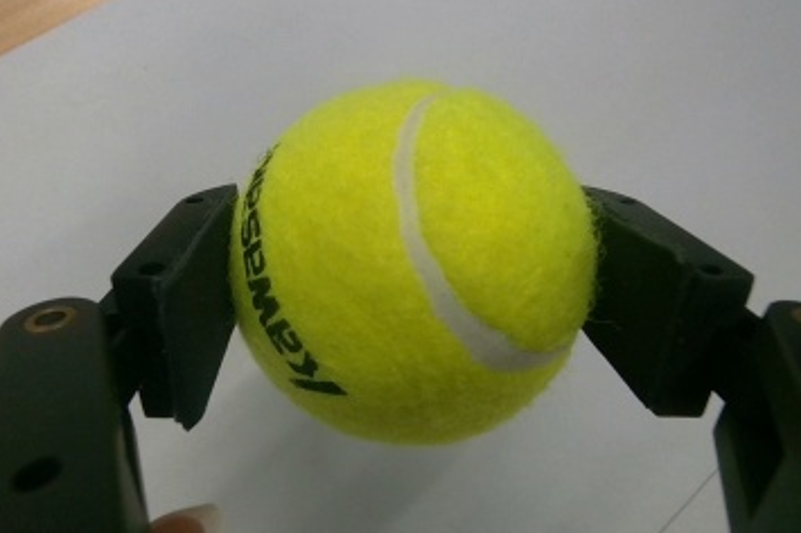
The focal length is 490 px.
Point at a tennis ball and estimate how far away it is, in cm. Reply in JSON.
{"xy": [414, 249], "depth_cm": 5.7}
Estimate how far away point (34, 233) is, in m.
0.181
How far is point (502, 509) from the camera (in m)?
0.164
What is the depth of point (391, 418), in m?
0.067
